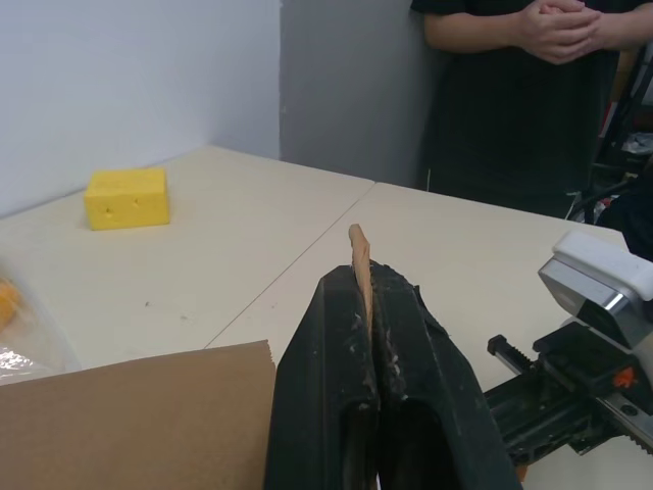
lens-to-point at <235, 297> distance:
41 cm.
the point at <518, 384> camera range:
20 cm.
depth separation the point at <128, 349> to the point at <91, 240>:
16 cm.
